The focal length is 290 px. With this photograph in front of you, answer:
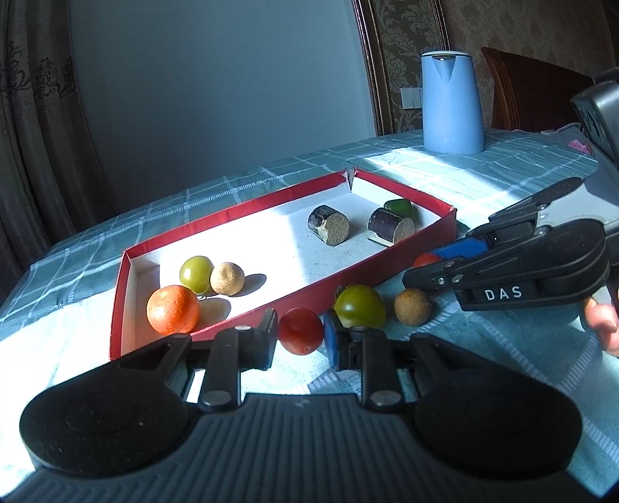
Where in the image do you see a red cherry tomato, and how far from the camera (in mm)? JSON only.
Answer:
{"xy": [301, 331], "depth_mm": 141}

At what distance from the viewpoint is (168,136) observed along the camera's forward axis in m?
1.070

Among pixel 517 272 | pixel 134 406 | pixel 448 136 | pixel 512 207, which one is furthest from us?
pixel 448 136

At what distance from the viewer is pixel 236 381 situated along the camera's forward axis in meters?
0.068

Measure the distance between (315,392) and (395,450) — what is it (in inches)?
4.62

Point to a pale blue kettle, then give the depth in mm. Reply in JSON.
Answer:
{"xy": [452, 103], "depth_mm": 496}

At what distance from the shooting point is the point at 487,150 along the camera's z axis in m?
0.534

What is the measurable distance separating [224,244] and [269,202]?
8.1 cm

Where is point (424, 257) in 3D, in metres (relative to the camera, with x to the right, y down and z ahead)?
(0.092, 0.009, 0.203)

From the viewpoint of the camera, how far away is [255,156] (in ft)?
3.820

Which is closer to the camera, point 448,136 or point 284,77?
point 448,136

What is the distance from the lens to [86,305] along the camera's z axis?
0.267 meters

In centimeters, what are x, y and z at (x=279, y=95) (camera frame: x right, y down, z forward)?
(-8.9, -60.6, 105.4)

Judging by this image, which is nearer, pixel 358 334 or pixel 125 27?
pixel 358 334

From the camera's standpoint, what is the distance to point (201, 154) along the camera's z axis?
3.702 feet

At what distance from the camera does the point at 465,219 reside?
292mm

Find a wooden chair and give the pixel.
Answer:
[530, 93]

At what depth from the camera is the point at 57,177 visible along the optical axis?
0.815m

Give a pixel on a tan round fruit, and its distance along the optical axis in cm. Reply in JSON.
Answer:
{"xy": [412, 307], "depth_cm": 17.5}

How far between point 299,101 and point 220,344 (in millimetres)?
1163

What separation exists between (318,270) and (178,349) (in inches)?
7.40
